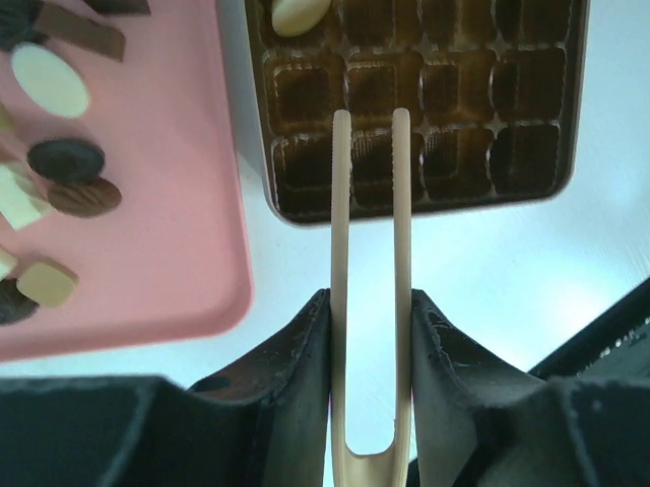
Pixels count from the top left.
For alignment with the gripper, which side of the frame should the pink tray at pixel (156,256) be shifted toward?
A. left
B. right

B

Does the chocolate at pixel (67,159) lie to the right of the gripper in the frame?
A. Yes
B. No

B

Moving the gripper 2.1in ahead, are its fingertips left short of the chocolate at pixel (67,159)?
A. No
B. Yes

B

